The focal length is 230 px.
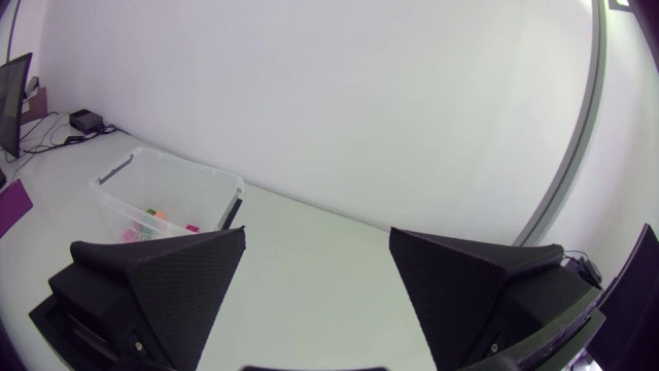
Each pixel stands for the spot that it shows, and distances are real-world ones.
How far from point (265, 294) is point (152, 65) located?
2.782 feet

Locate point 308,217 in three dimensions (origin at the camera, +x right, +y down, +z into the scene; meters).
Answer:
(-0.035, 0.132, 0.692)

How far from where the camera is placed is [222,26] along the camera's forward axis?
56.0cm

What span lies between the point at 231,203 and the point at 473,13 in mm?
777

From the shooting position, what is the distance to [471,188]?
2.153 feet

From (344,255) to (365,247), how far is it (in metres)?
0.081

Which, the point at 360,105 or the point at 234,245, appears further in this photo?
the point at 360,105

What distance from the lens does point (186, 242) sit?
62 millimetres

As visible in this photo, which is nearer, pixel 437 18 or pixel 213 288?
pixel 213 288

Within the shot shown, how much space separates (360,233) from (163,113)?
817 mm

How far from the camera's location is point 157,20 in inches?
21.92

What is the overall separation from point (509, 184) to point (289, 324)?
2.626ft

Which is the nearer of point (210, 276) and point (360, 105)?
point (210, 276)

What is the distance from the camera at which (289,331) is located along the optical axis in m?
0.363

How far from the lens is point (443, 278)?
0.061 meters

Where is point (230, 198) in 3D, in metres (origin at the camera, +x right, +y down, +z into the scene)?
(-0.188, 0.052, 0.464)

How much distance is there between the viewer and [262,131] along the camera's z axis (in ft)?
2.255

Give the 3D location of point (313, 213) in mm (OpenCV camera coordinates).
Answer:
(-20, 124, 716)

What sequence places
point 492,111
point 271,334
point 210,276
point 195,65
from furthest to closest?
point 195,65, point 492,111, point 271,334, point 210,276

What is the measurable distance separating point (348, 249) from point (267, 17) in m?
0.690

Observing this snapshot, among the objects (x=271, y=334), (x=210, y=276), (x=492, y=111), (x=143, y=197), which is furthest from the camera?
(x=492, y=111)

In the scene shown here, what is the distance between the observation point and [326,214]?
73.0 centimetres

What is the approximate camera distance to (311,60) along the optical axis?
0.581 meters
